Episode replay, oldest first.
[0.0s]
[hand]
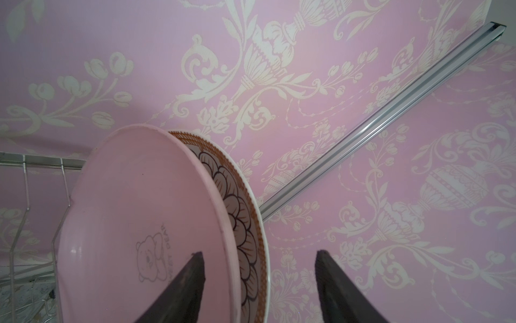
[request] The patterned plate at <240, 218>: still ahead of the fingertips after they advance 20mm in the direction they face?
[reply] Yes.
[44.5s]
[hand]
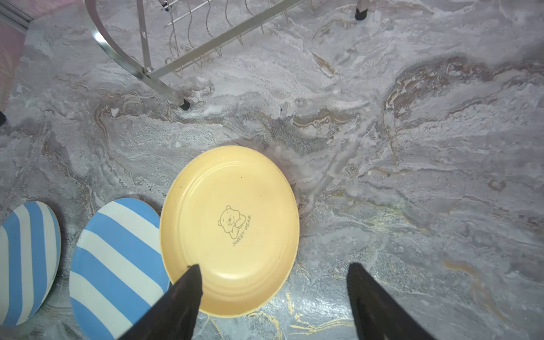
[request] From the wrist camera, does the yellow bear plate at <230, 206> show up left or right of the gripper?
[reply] Left.
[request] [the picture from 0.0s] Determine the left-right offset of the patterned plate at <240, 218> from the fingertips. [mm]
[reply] Left: 12mm.
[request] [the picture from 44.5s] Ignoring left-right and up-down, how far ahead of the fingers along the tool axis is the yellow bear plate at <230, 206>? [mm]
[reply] Approx. 162mm.
